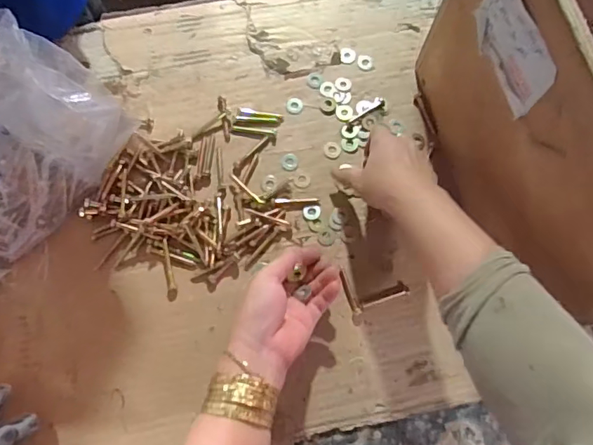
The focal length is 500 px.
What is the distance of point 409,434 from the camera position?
1.552 ft

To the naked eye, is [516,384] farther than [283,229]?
No

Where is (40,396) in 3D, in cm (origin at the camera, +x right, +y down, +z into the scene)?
(-24.4, 16.6, 46.9)

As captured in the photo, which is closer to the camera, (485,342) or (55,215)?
(485,342)

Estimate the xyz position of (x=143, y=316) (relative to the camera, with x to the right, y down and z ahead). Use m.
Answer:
(-0.153, 0.094, 0.495)

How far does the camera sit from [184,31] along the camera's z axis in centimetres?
60.1

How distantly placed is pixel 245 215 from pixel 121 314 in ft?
0.525

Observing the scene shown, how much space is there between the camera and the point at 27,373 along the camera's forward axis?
0.475 meters

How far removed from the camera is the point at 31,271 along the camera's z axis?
1.654 ft

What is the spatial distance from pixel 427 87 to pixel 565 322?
340 mm

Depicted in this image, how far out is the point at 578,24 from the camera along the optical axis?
0.321 meters

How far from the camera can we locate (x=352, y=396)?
478 millimetres

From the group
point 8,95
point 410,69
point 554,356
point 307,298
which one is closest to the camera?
point 554,356

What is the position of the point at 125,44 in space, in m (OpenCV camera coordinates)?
(-0.207, -0.216, 0.594)

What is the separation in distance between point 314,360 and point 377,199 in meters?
0.171

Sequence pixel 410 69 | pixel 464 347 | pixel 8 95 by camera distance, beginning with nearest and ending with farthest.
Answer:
pixel 464 347 < pixel 8 95 < pixel 410 69

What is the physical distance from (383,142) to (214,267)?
8.20 inches

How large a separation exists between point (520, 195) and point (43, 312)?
18.14 inches

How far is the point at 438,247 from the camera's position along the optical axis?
1.267ft

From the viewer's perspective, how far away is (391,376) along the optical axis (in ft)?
1.591

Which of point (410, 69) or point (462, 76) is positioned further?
point (410, 69)

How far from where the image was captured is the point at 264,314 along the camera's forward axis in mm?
398

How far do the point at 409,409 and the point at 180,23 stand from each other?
0.508 meters
